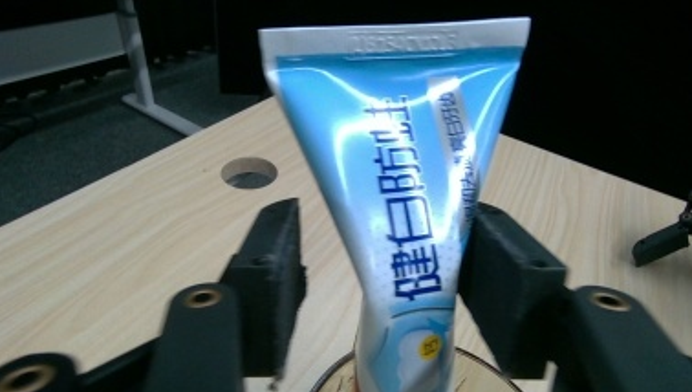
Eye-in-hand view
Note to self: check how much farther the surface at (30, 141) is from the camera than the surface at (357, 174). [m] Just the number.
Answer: 1.33
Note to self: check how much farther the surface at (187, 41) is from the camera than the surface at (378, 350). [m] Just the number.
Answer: 2.06
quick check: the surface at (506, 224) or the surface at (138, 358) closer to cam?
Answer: surface at (138, 358)
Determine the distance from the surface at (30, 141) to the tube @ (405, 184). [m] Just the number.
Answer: 1.76
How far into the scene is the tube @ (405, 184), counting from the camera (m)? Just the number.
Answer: 0.08
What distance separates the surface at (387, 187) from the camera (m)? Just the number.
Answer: 0.08
